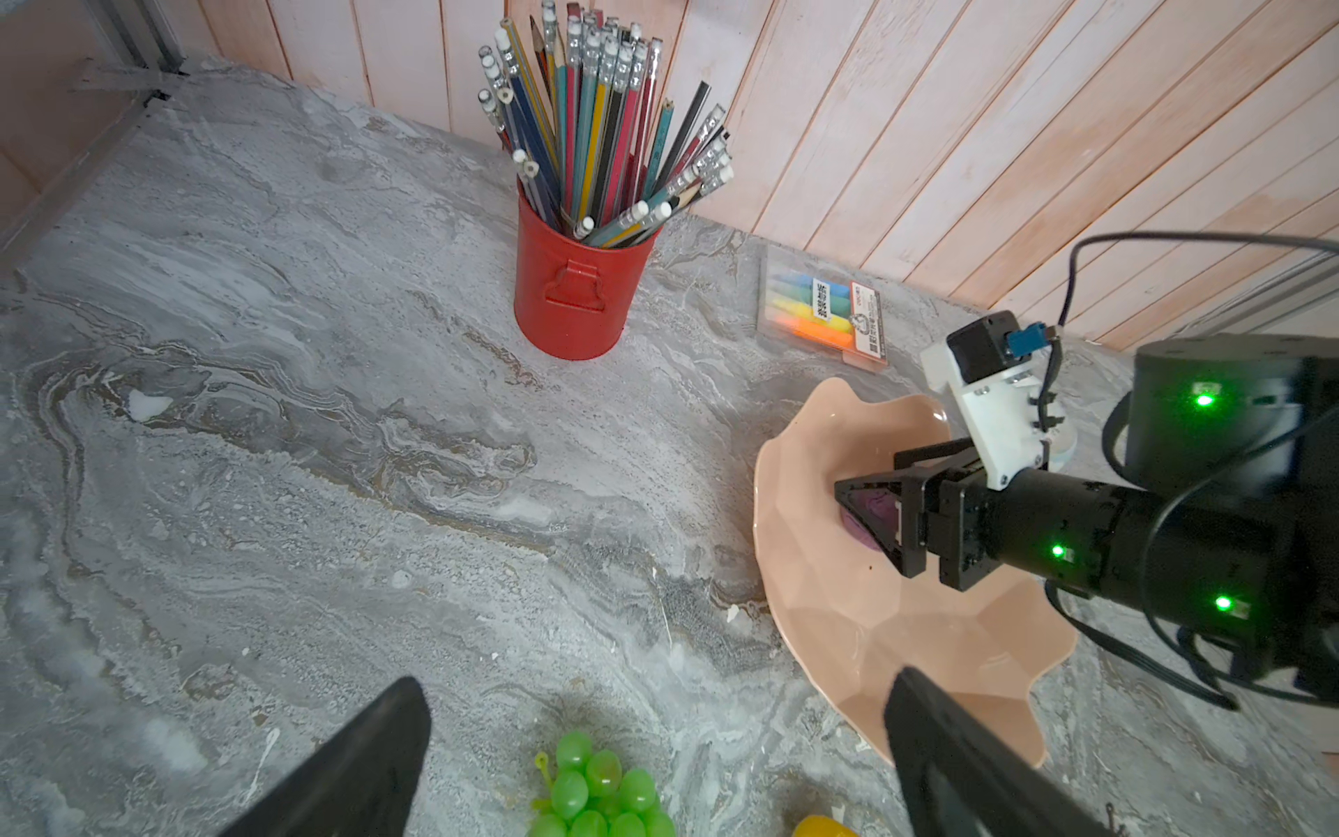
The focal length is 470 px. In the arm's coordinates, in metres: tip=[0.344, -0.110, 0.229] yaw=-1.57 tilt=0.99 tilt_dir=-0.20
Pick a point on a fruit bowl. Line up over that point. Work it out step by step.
Fruit bowl: pixel (862, 620)
Going straight down, the gripper lands at: (547, 704)
Gap right in the picture ≈ 0.228 m
Gap up in the picture ≈ 0.050 m
Picture right, in the arm's axes = (cos(yaw), sin(yaw)) = (cos(-1.57), sin(-1.57)) = (0.001, -1.000)
Picture up, in the arm's axes = (-sin(yaw), cos(yaw)) = (1.000, 0.001)
Move = gap right × picture right + gap up × picture up = 0.228 × (0.001, -1.000) + 0.050 × (1.000, 0.001) = (0.050, -0.228) m
Target = tip + move = (0.344, -0.110) + (0.050, -0.228) = (0.394, -0.338) m
Distance to move = √(0.050² + (-0.228)²) = 0.233 m
Lined up already (within 0.02 m)? 0.233 ≥ 0.02, so no
